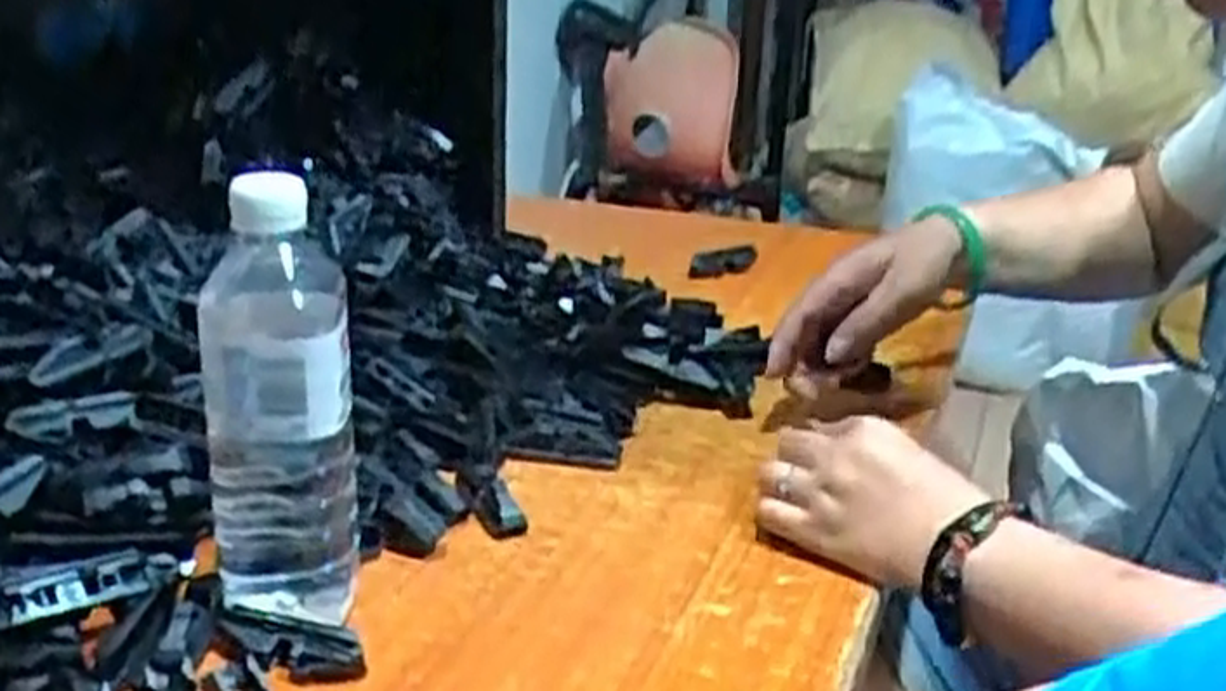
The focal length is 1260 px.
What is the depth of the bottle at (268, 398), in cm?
58.3
